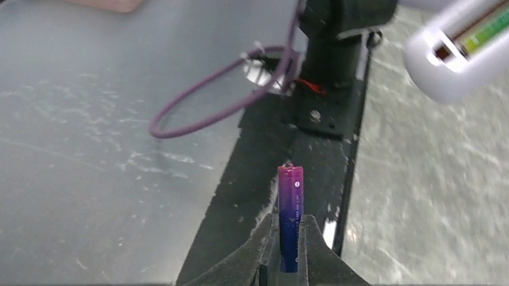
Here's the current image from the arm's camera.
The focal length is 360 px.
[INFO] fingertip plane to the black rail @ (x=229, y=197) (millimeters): 121
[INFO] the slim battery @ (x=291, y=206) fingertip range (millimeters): 12
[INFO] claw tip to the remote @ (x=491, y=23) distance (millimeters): 143
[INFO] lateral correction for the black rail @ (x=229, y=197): left
